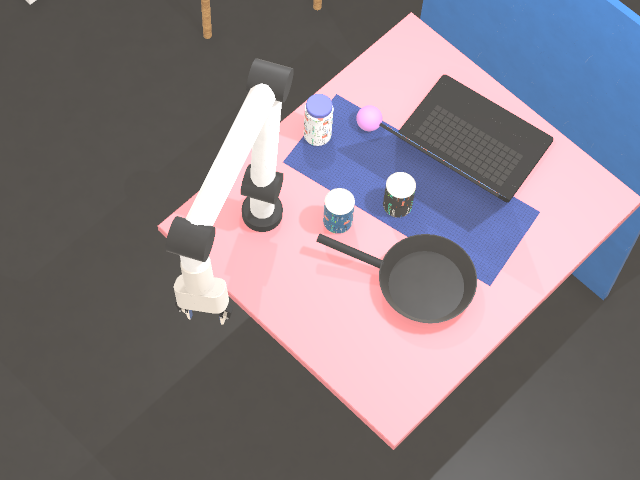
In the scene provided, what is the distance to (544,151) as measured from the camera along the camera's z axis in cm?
365.4

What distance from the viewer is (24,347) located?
413.2cm

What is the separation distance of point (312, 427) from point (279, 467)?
0.496 feet

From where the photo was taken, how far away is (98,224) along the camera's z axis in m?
4.32

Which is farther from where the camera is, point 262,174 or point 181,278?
point 262,174

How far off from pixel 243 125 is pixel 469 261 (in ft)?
2.43

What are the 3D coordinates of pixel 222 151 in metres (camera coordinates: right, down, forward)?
(-0.209, -0.189, 3.035)

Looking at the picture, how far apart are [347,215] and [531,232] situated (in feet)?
1.56

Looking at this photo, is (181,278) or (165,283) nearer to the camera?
(181,278)

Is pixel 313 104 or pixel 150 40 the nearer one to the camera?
pixel 313 104

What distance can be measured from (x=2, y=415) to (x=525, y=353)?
60.02 inches

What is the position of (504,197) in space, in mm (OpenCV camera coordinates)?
(453, -104, 3479)

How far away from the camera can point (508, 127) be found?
368.2cm

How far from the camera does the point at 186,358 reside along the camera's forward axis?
413.4cm

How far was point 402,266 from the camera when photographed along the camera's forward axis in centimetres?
350.0

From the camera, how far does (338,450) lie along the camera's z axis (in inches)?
158.44

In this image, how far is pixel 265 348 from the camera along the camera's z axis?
13.637ft
